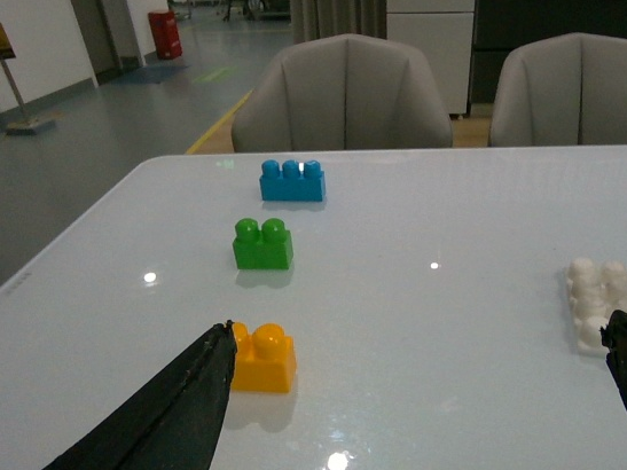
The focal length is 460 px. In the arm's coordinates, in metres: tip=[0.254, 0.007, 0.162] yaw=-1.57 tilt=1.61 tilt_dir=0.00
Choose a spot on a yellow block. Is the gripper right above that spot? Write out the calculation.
Yellow block: pixel (264, 358)
Going straight down, the gripper lands: below the picture
Error right in the picture ≈ -0.088 m
Error up in the picture ≈ 0.201 m
Picture right, in the arm's axes = (cos(yaw), sin(yaw)) = (cos(-1.57), sin(-1.57)) = (0.001, -1.000)
Picture up, in the arm's axes = (-sin(yaw), cos(yaw)) = (1.000, 0.001)
Move = error right × picture right + error up × picture up = -0.088 × (0.001, -1.000) + 0.201 × (1.000, 0.001) = (0.201, 0.088) m
Goal = tip + move = (0.254, 0.007) + (0.201, 0.088) = (0.455, 0.095) m
Length of the move = √(0.201² + 0.088²) = 0.219 m
Lined up (within 0.02 m)? 0.219 ≥ 0.02, so no
